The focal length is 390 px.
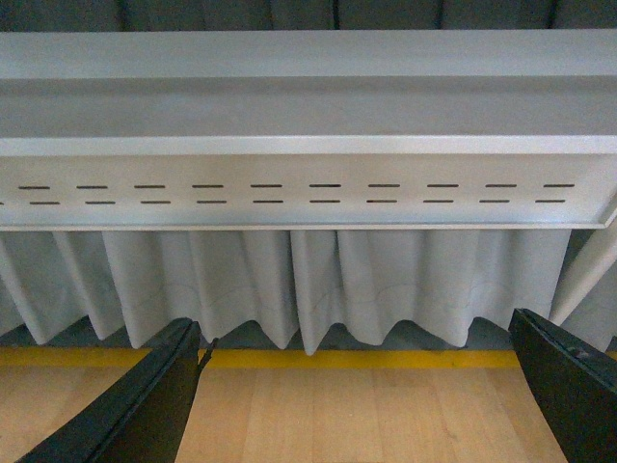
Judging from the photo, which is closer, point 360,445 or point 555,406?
point 555,406

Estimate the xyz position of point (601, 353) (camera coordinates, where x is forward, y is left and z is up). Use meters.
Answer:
(0.078, -0.060, -0.024)

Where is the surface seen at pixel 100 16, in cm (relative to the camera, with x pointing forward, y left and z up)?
(52.3, 28.6, 30.2)

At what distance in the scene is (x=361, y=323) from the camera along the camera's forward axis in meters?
0.76

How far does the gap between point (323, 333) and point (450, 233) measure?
1.019 ft

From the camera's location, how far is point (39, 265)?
0.74 metres

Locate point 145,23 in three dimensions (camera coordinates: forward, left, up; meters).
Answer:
(0.524, 0.225, 0.293)

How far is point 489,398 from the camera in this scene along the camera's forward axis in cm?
75.4

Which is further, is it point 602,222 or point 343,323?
point 343,323

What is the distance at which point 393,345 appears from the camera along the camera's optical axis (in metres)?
0.86

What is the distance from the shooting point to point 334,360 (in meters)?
0.85

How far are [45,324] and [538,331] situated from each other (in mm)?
934

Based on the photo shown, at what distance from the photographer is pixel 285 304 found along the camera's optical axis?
29.72 inches

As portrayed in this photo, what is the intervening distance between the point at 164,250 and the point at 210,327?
0.586 ft

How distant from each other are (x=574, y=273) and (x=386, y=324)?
1.158ft

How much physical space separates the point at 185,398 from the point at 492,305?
0.71 m

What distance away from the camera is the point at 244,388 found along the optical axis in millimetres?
790

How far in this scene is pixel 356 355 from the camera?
86.0 centimetres

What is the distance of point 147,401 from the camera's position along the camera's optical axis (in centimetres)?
7.2

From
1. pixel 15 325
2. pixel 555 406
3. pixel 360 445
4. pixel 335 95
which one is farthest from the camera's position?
pixel 15 325

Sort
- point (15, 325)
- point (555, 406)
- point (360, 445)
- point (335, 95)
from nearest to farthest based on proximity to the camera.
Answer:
point (555, 406)
point (335, 95)
point (360, 445)
point (15, 325)

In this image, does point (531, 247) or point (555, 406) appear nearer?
point (555, 406)

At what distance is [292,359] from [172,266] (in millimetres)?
333
